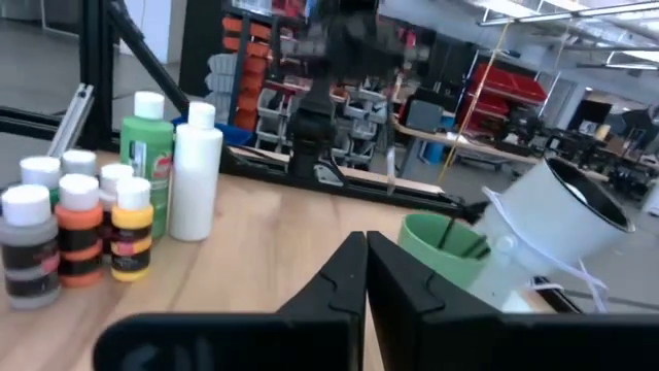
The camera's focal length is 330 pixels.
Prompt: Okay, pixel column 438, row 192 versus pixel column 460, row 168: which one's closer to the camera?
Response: Pixel column 438, row 192.

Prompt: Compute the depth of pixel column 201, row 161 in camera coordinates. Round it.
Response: Approx. 37 centimetres.

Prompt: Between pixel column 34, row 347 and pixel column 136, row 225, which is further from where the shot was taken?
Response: Pixel column 136, row 225.

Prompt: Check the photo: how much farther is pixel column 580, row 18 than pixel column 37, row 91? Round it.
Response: Approx. 162 centimetres.

